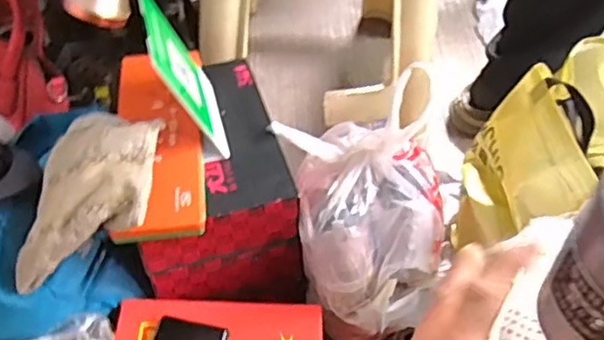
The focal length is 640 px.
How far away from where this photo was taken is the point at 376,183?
699mm

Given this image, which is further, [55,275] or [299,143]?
[299,143]

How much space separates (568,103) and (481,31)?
0.459 meters

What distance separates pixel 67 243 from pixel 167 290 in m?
0.152

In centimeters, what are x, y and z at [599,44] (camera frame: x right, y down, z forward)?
(34.3, -14.5, 74.8)

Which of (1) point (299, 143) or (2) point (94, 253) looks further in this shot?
(1) point (299, 143)

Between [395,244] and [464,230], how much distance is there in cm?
12.4

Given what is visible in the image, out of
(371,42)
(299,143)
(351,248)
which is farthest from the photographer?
(371,42)

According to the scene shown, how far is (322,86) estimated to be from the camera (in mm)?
1059

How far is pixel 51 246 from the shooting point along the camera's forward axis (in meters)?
0.567

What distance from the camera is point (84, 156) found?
59.5 centimetres

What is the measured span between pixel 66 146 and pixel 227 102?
17.8 cm

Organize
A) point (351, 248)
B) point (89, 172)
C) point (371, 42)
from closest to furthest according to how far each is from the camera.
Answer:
1. point (89, 172)
2. point (351, 248)
3. point (371, 42)

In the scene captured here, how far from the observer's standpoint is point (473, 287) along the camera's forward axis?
1.038 ft

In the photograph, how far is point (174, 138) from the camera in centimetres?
64.9

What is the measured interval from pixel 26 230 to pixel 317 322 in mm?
306

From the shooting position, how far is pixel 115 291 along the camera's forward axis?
68.3 centimetres

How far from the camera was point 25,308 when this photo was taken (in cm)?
59.7

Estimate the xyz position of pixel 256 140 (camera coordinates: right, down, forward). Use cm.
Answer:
(-4.8, -3.1, 68.6)

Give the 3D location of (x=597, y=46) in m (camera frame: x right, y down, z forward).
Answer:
(0.342, -0.143, 0.750)

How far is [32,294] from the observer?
1.957ft

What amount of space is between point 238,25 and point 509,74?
365mm

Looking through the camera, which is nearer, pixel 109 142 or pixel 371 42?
pixel 109 142
